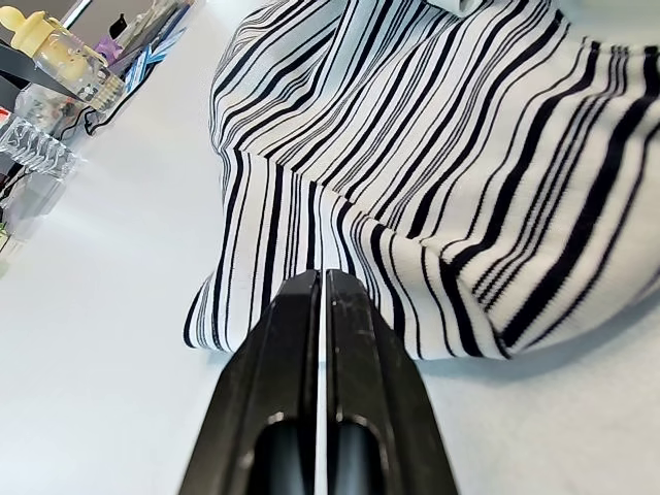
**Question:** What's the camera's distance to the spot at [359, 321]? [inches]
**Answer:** 2.7

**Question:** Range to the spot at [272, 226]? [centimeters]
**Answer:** 16.7

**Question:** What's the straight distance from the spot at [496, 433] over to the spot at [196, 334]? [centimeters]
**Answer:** 13.5

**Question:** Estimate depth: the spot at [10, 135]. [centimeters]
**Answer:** 51.6

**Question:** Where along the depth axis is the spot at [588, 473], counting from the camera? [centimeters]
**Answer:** 7.9

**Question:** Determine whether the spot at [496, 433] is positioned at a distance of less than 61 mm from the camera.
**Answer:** No

